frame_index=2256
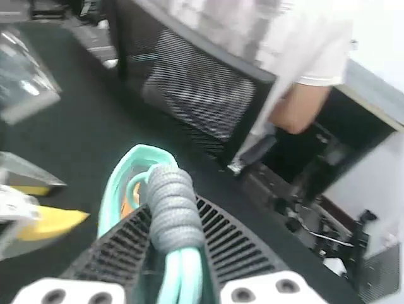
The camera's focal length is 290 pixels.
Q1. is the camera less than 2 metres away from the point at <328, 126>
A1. Yes

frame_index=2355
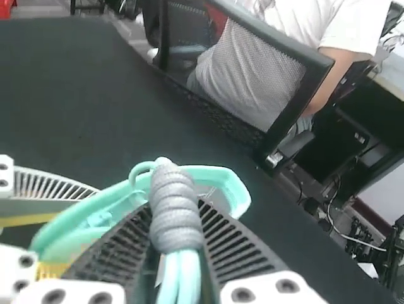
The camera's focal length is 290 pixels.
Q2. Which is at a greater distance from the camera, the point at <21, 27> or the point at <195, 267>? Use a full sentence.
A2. Between the point at <21, 27> and the point at <195, 267>, the more distant from the lens is the point at <21, 27>.

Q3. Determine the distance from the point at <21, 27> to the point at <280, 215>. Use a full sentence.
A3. A straight line from the point at <21, 27> to the point at <280, 215> would be 0.578 metres long.

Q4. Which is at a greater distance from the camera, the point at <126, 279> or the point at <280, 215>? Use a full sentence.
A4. Seen from the camera, of the point at <126, 279> and the point at <280, 215> the further one is the point at <280, 215>.

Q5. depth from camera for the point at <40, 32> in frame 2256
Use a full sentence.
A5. Along the camera's viewing axis, the point at <40, 32> in frame 2256 is 0.595 metres out.

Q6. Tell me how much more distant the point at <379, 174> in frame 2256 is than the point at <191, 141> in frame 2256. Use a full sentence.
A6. The depth of the point at <379, 174> in frame 2256 minus the depth of the point at <191, 141> in frame 2256 comes out to 0.930 metres.

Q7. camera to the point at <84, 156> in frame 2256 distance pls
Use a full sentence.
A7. As far as I can tell, the point at <84, 156> in frame 2256 is 0.433 metres from the camera.

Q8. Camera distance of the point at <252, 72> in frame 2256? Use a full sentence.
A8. The depth at the point at <252, 72> in frame 2256 is 0.526 metres.

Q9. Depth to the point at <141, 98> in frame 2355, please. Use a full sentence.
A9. The estimated depth of the point at <141, 98> in frame 2355 from the camera is 0.525 metres.

